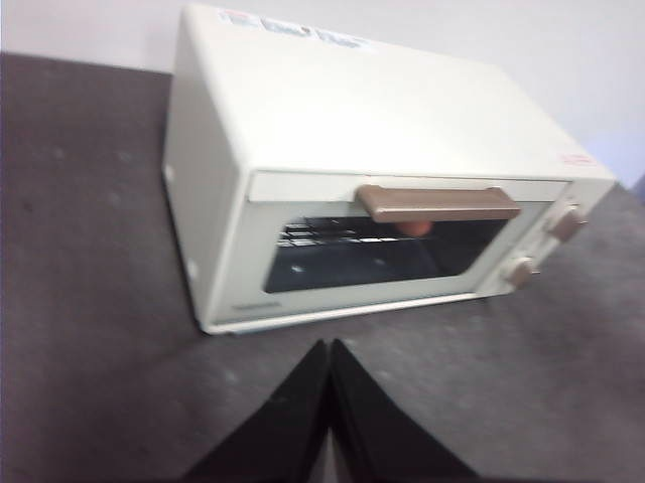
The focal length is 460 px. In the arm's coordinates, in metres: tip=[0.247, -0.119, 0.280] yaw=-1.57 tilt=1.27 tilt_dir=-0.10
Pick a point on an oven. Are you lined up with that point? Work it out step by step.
Oven: at (383, 191)
Spot straight below the gripper: below the image
Error right in the image ≈ 0.055 m
Error up in the image ≈ 0.187 m
Image right, in the arm's axes = (cos(yaw), sin(yaw)) = (cos(-1.57), sin(-1.57)) = (0.001, -1.000)
Image up, in the arm's axes = (-sin(yaw), cos(yaw)) = (1.000, 0.001)
Move = error right × image right + error up × image up = 0.055 × (0.001, -1.000) + 0.187 × (1.000, 0.001) = (0.187, -0.055) m
Goal = tip + move = (0.247, -0.119) + (0.187, -0.055) = (0.434, -0.174) m
Length of the move = √(0.187² + (-0.055)²) = 0.195 m
Lined up (within 0.02 m)? 0.195 ≥ 0.02, so no
